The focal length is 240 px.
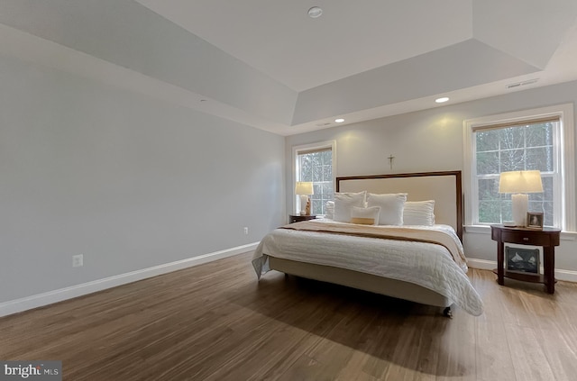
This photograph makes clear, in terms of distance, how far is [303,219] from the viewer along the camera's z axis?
4.51 m

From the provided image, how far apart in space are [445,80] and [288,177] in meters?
3.28

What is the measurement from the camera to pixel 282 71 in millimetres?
3193

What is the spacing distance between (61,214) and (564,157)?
5642mm

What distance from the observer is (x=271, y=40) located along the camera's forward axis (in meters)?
2.57

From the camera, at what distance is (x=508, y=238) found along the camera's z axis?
2783 mm

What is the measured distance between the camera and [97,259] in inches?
108

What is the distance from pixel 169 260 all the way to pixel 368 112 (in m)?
3.69

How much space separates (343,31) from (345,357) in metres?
2.80

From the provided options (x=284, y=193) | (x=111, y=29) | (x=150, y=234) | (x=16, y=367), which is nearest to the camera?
(x=16, y=367)

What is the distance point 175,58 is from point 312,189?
299 centimetres

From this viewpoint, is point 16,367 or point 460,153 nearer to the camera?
point 16,367

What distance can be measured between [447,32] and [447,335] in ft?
8.99

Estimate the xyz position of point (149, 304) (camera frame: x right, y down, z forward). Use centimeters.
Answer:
(-137, 113, 240)

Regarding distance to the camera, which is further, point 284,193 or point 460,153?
point 284,193

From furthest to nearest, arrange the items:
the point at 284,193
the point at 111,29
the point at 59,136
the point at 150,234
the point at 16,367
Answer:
the point at 284,193
the point at 150,234
the point at 59,136
the point at 111,29
the point at 16,367

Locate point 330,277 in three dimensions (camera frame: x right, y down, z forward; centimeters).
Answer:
(43, 90, 252)

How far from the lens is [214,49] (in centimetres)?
267

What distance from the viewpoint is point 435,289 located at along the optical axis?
1914 millimetres

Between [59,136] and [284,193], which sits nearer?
[59,136]

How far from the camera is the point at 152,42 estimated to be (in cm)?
234

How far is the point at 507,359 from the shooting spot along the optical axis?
1.56 m

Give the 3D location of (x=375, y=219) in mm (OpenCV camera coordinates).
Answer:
(1191, 395, 3350)
